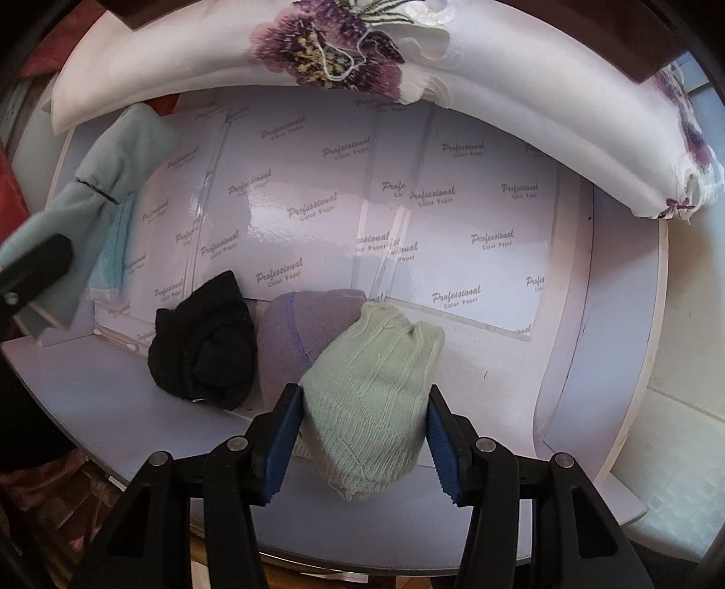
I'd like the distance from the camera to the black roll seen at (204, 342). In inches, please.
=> About 7.6 inches.
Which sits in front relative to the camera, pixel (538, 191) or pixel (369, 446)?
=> Pixel (369, 446).
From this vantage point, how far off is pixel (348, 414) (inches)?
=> About 4.0 inches.
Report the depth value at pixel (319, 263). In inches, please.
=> About 9.0 inches.
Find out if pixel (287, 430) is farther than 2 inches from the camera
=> Yes.
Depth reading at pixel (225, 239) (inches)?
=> About 9.0 inches.
